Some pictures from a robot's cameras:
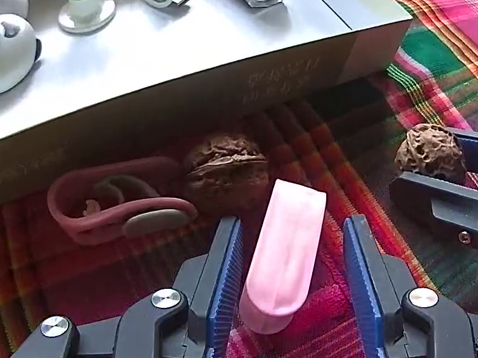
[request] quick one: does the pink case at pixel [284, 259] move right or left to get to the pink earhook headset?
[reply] Left
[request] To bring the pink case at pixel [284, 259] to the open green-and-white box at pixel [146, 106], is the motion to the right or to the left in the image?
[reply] Left
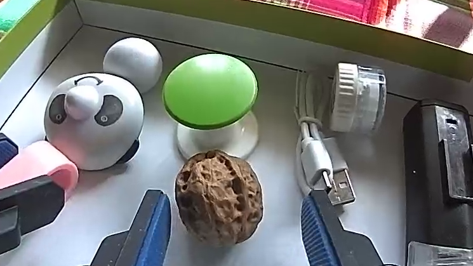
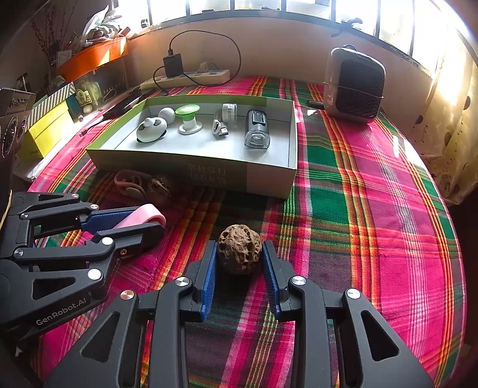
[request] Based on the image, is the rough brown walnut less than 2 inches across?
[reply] Yes
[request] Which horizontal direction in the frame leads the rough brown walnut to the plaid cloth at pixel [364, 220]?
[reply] Right
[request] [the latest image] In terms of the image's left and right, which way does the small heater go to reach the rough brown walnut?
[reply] Left
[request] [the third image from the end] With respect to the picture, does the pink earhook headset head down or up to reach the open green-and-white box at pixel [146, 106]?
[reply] Up
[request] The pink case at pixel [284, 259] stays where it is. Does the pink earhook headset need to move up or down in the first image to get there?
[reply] Down
